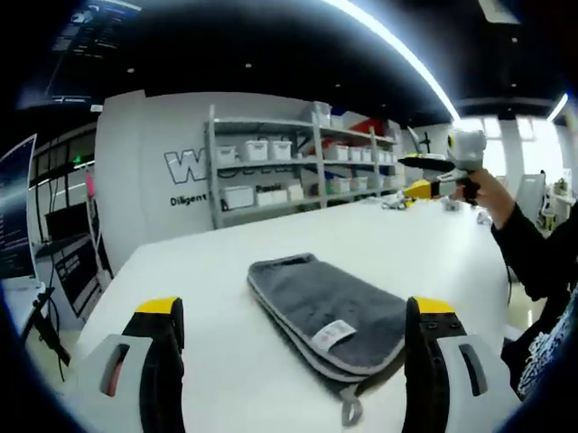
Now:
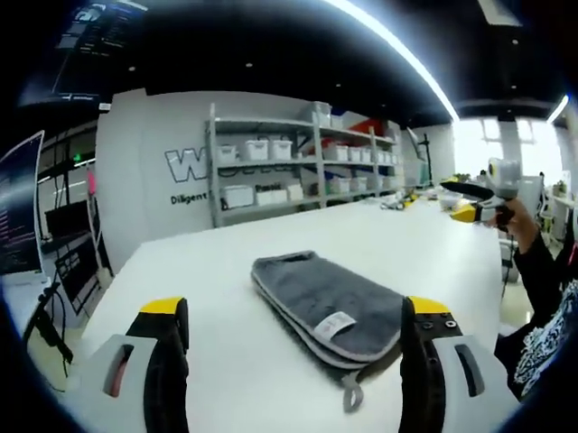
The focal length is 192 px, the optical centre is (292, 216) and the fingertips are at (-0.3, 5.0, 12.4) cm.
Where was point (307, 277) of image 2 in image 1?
[305, 282]
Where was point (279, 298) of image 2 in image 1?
[275, 304]
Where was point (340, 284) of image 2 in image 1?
[339, 290]
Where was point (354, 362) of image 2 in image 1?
[353, 375]
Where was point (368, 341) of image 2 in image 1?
[368, 352]
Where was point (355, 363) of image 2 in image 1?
[354, 376]
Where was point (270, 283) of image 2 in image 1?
[267, 289]
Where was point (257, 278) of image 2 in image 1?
[254, 283]
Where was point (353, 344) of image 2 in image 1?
[353, 356]
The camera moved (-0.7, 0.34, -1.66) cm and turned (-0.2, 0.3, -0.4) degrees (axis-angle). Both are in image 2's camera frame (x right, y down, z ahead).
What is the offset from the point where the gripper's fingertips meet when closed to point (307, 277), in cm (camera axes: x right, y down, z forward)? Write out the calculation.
Same point in image 1: (305, 282)
Lens distortion: small
With the camera's turn undone = (305, 282) rotated by (0.2, -0.3, 0.4) degrees = (304, 281)
Shift in y = 281 - 277 = 4 px, too small to triangulate
Depth by eye ≈ 37.4 cm
Right of the camera ≈ 3.1 cm
Down from the camera ≈ 12.4 cm
From the fingertips = (right, down, depth) - fingertips = (3.1, 12.4, 37.4) - (-0.3, 5.0, 12.4) = (3.4, 7.4, 25.0) cm
If I closed now, would that point be between the fingertips? no
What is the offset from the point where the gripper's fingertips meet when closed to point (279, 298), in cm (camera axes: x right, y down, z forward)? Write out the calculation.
Same point in image 1: (275, 304)
Lens distortion: small
With the camera's turn undone = (275, 304) rotated by (0.2, -0.3, 0.4) degrees = (273, 303)
Shift in x = 273 - 279 = -6 px, too small to triangulate
Depth by eye ≈ 30.6 cm
Right of the camera ≈ -2.1 cm
Down from the camera ≈ 14.0 cm
From the fingertips = (right, down, depth) - fingertips = (-2.1, 14.0, 30.6) - (-0.3, 5.0, 12.4) = (-1.8, 9.0, 18.2) cm
If I closed now, would that point be between the fingertips? no
